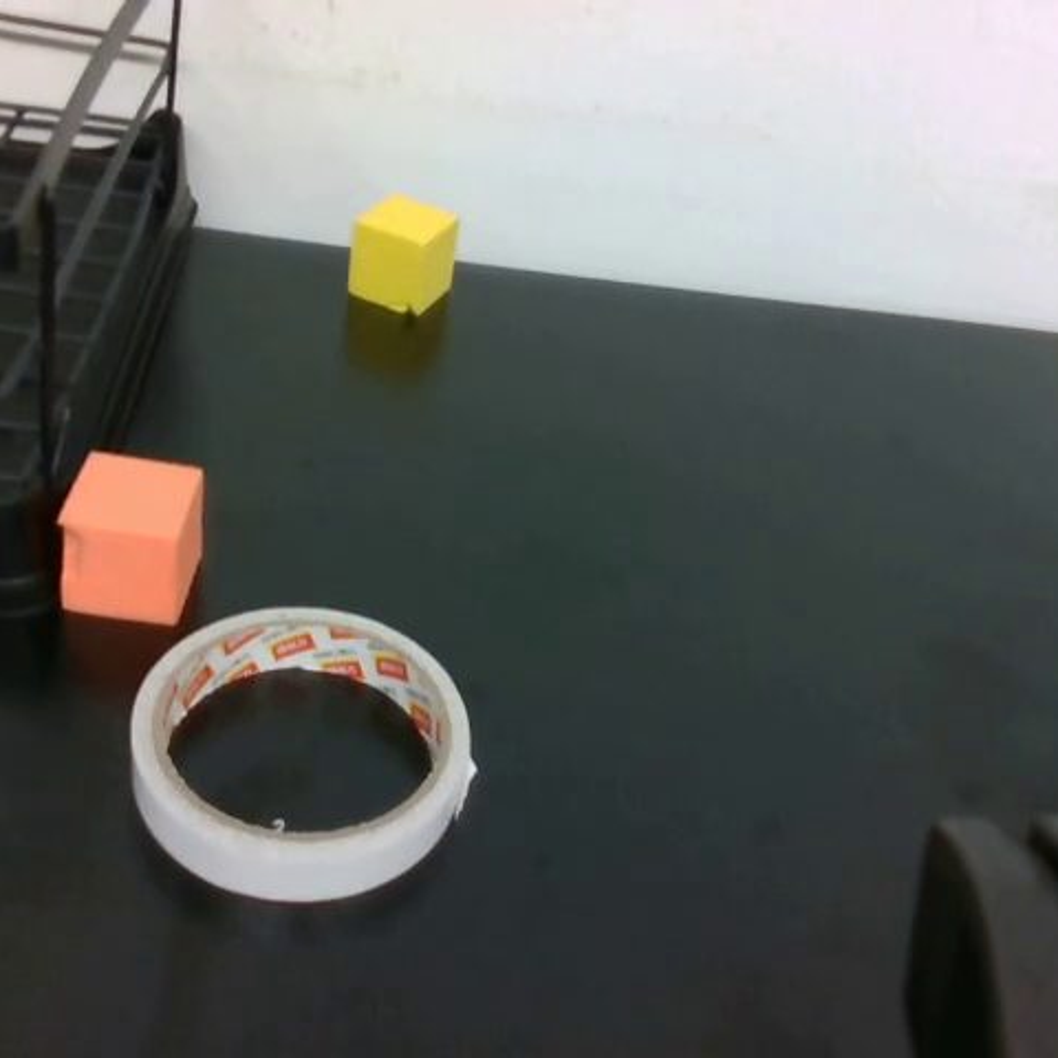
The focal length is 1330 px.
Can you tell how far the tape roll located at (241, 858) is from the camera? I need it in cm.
34.8 centimeters.
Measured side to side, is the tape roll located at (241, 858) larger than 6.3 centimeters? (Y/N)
Y.
